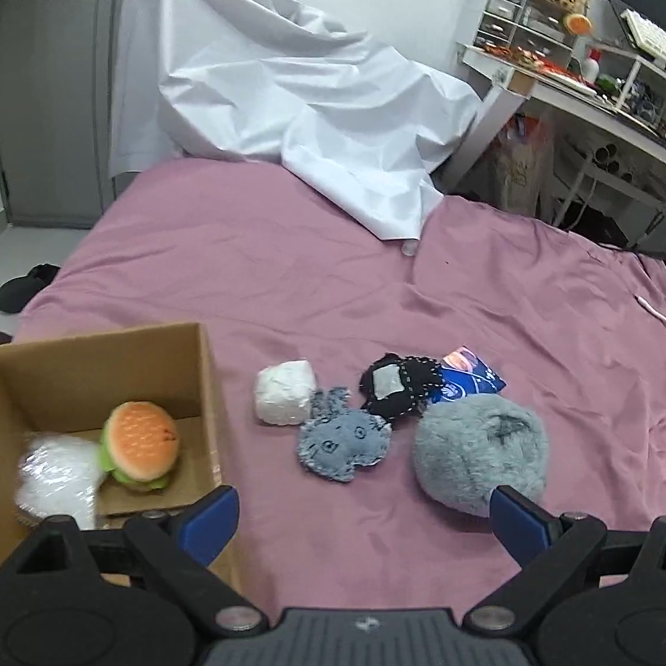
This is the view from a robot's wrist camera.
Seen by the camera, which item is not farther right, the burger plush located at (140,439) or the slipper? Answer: the slipper
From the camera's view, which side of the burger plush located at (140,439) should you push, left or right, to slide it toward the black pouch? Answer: left
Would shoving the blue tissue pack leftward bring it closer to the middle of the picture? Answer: yes
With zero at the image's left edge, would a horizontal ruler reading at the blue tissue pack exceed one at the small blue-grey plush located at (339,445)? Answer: yes
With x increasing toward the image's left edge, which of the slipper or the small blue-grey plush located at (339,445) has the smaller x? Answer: the small blue-grey plush
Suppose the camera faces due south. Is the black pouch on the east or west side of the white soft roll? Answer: west
